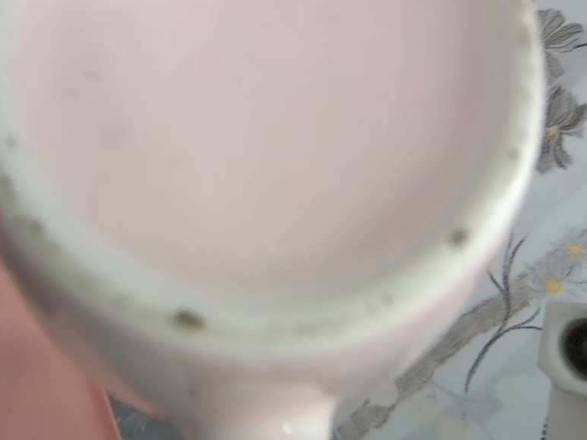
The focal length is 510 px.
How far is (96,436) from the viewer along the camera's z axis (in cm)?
42.0

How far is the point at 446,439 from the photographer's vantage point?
28.18 inches

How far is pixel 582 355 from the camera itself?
20.6 centimetres

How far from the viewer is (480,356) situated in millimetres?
702

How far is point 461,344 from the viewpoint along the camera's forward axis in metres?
0.713

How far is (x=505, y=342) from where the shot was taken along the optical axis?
689mm

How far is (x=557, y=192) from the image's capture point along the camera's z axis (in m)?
0.668

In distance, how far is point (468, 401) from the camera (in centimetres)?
70.6

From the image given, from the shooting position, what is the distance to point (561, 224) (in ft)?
2.180
